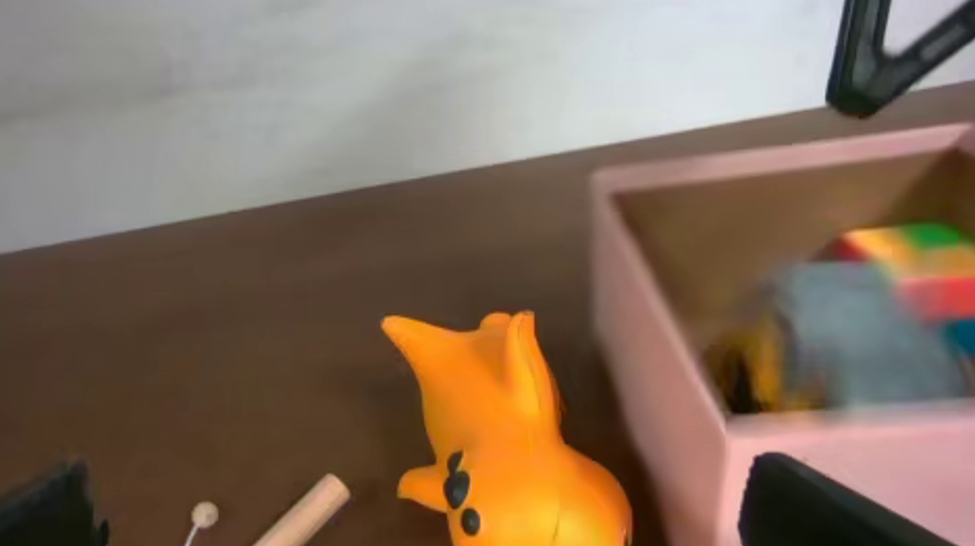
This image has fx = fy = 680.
Which way, right or left in the image, would the orange toy be shoved if the coloured puzzle cube at 951,281 were pushed straight into it?
left
If the coloured puzzle cube at 951,281 and the orange toy traded places, would the coloured puzzle cube at 951,281 end up to the left or right of the orange toy?
left
After applying np.flipud to the image, which would appear lower, the coloured puzzle cube at 951,281 or the orange toy?
the coloured puzzle cube
